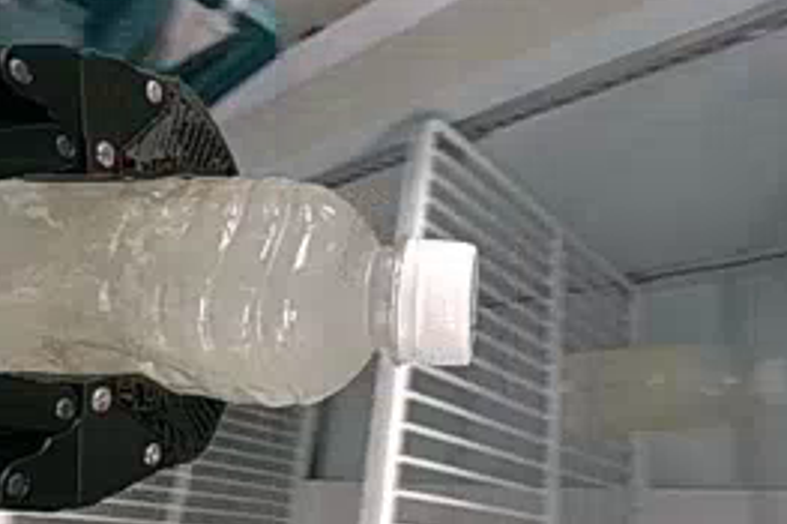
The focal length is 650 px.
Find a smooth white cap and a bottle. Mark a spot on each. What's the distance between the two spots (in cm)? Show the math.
Smooth white cap: pixel (438, 282), depth ≈ 15.0 cm
Bottle: pixel (216, 282), depth ≈ 13.9 cm
Gap across the image ≈ 4.7 cm
Depth gap = 15.0 − 13.9 = 1.1 cm
Distance = √(gap across the image² + depth gap²) = √(4.7² + 1.1²) = 4.8 cm
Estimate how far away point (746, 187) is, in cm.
46.3
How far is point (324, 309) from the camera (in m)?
0.15
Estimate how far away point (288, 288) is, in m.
0.14
